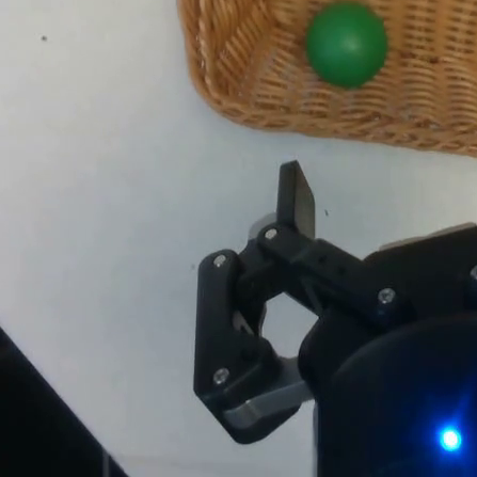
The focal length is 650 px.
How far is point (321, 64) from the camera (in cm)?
34.0
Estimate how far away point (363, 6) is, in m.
0.34
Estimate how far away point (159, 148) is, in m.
0.42
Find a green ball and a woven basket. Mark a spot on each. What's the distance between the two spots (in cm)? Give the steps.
Green ball: pixel (346, 34), depth ≈ 33.0 cm
Woven basket: pixel (474, 40), depth ≈ 35.8 cm
Offset across the image ≈ 7.1 cm
Depth offset = 35.8 − 33.0 = 2.8 cm
Straight-line distance = √(offset across the image² + depth offset²) = √(7.1² + 2.8²) = 7.6 cm
